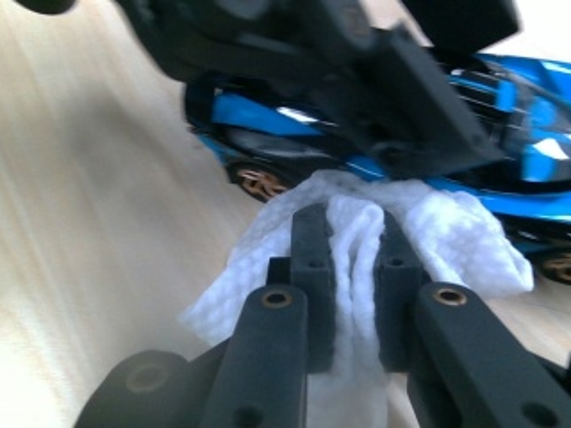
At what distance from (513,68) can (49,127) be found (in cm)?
17.0

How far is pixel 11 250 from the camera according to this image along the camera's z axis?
5.12 inches

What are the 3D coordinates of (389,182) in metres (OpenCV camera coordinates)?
(0.025, -0.008, 0.093)

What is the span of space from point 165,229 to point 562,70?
0.440ft

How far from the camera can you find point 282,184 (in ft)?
0.359

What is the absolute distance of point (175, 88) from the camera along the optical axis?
0.533ft

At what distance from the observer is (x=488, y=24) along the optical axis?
0.357 feet

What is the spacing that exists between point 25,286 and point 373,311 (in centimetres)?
10.9

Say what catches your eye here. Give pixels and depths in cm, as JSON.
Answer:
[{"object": "crumpled white wipe", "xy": [452, 234], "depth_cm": 8.0}]

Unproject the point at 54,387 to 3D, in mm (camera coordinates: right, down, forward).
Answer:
(-62, 47, 106)

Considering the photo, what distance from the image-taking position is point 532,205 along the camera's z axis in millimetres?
94

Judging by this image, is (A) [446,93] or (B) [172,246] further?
(B) [172,246]

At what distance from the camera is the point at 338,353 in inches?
2.70

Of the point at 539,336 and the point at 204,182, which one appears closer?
the point at 539,336

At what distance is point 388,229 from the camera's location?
0.267 feet

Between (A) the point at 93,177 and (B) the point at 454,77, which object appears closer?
(B) the point at 454,77

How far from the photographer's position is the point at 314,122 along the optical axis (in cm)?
10.8

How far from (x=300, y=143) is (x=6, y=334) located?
0.331ft
